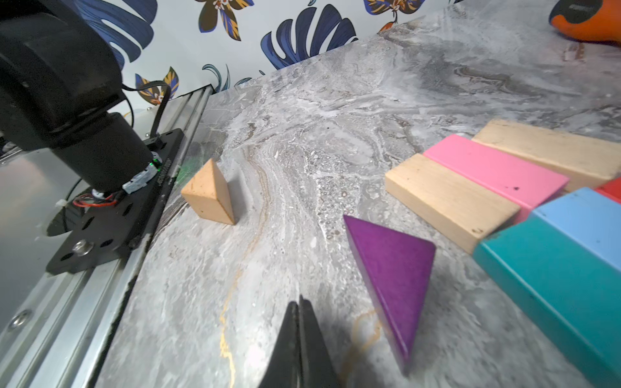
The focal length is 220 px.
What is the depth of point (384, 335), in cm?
9.3
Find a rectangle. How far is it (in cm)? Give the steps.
Position in the image: (462, 209)
Edge pixels: (429, 223), (463, 177)
Apparent size = sqrt((463 - 429)**2 + (223 - 177)**2) = 57 px
Real size ~ 3.1 cm
Distance from the camera = focal length * real size / apparent size = 220 * 3.1 / 57 = 12.0 cm
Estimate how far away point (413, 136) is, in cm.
17.9
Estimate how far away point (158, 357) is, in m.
0.112
